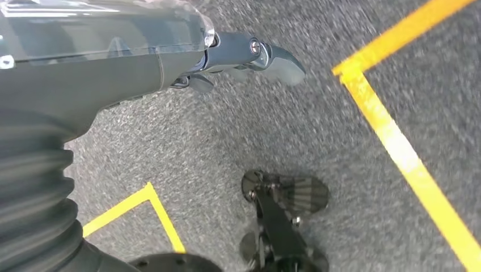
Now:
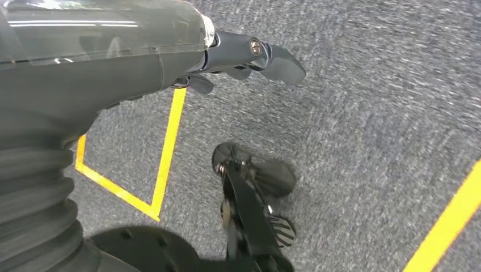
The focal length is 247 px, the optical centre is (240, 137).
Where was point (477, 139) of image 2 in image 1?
out of view
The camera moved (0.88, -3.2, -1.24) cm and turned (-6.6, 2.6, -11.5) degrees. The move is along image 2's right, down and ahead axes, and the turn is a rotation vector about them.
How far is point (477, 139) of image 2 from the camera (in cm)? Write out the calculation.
Match in image 1: out of view, so can't triangulate
Estimated depth ≈ 30.4 cm
